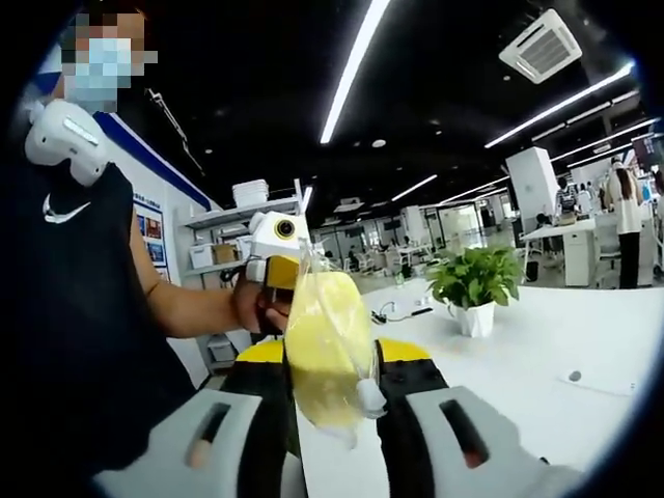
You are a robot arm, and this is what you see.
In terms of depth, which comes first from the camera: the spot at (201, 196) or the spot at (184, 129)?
the spot at (184, 129)
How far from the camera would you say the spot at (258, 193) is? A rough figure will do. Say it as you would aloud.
two hundred forty-four centimetres
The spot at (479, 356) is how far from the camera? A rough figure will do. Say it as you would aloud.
forty-nine centimetres
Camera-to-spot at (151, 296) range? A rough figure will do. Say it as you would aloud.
thirty centimetres
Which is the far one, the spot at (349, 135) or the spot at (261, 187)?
the spot at (349, 135)
